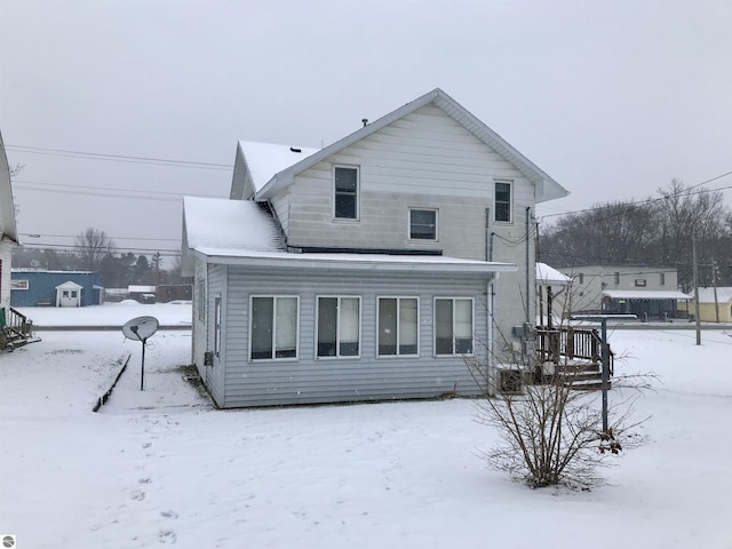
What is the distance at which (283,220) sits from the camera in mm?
13398

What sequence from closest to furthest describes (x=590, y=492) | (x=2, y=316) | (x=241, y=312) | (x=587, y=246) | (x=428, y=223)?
(x=590, y=492) < (x=241, y=312) < (x=428, y=223) < (x=2, y=316) < (x=587, y=246)

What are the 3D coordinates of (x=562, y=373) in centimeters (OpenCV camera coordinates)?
(218, 110, 574)

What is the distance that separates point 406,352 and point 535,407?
19.5 ft

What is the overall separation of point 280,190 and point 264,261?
13.3 ft

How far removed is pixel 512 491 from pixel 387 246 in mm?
8634

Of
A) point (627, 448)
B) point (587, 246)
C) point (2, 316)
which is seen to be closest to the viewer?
point (627, 448)

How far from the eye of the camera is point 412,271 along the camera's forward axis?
1147 cm

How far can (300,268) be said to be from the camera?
10617mm

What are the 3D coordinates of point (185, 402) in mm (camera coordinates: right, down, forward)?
(-3791, 2684, 10883)

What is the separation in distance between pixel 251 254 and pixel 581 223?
201 feet

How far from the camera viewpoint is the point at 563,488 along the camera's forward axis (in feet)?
18.3

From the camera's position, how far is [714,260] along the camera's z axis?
5847 cm

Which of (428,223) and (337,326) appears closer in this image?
(337,326)

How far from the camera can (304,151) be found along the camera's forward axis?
18.7 metres

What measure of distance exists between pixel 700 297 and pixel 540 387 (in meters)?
64.4

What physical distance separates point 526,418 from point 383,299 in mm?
5908

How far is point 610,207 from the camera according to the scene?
5431cm

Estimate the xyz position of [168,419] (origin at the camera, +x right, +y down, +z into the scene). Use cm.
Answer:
(-348, 255, 912)

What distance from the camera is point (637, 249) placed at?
63.7 m

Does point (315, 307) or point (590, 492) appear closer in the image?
point (590, 492)

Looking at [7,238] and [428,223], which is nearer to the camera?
[428,223]

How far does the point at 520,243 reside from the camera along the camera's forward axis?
15016 millimetres
